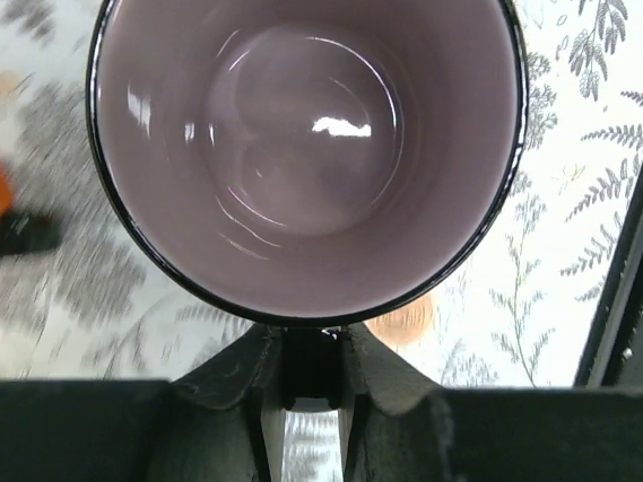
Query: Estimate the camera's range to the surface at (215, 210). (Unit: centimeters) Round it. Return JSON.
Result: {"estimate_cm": 13}
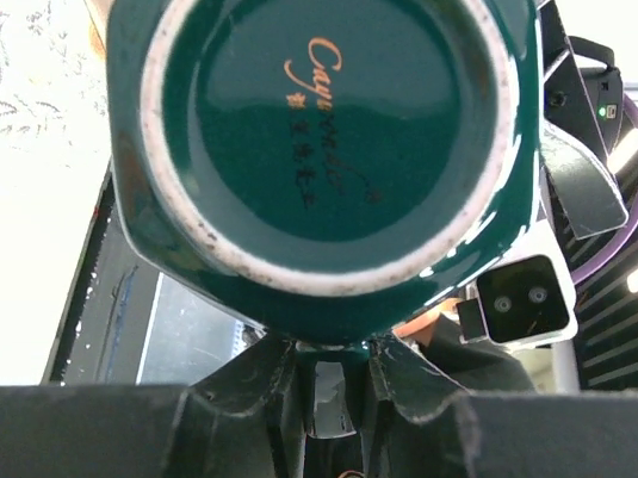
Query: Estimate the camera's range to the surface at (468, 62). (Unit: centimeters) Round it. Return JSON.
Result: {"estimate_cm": 8}
